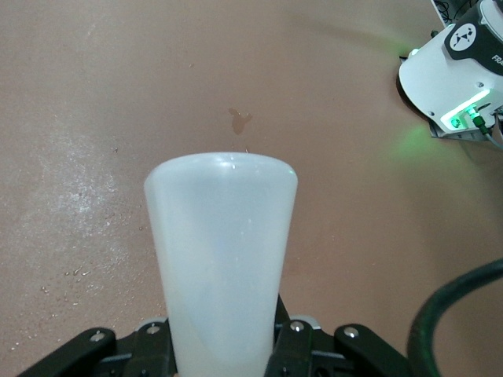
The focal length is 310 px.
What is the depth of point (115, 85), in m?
0.355
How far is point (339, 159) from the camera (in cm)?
43.1
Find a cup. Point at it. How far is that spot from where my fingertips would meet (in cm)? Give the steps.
Where the fingertips would meet: at (233, 300), depth ≈ 16.4 cm
Cup: at (221, 207), depth ≈ 10.8 cm
Ahead = object depth - fingertip depth = 10.8 - 16.4 = -5.6 cm
Right of the fingertips ≈ -0.1 cm
Down from the fingertips ≈ -5.3 cm
Distance = √(ahead² + right² + down²) = √((-5.6)² + (-0.1)² + (-5.3)²) = 7.7 cm
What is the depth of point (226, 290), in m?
0.105
